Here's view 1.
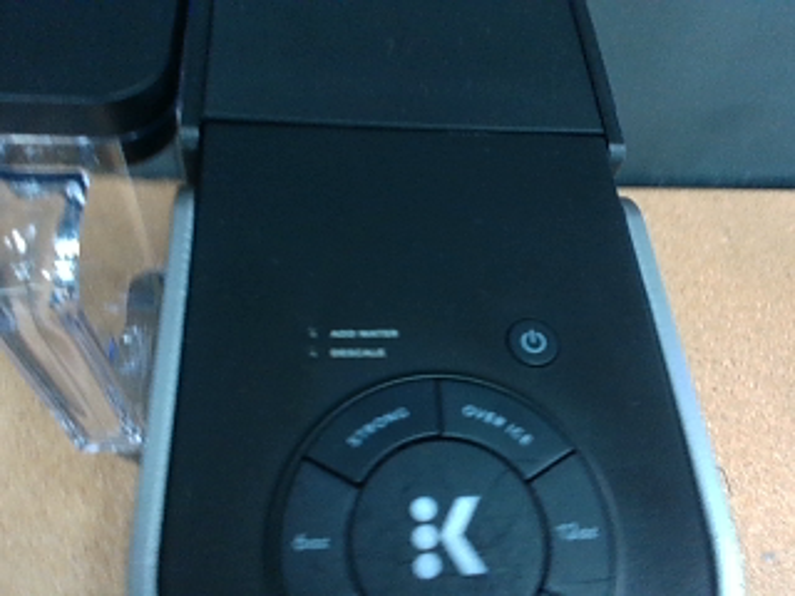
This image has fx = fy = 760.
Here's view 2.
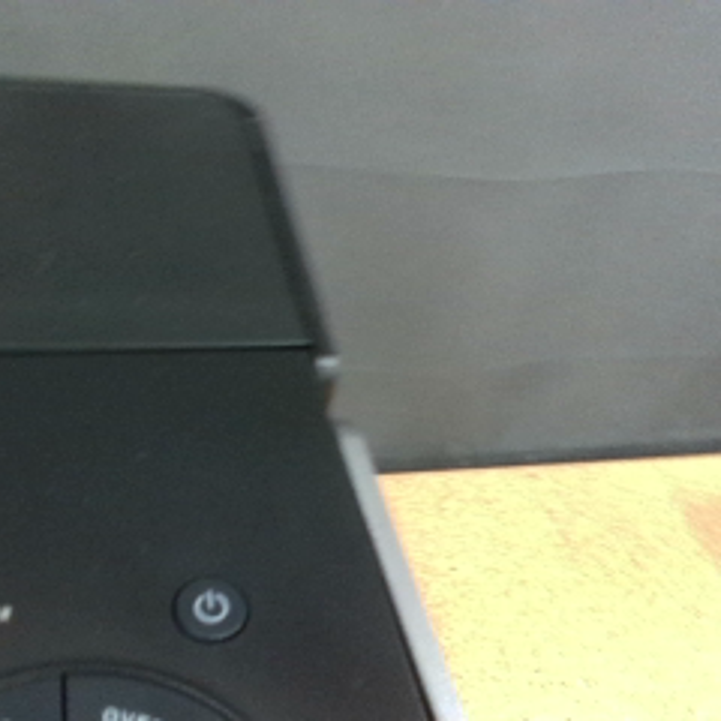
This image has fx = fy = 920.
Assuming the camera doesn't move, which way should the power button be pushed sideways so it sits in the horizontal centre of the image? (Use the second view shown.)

right

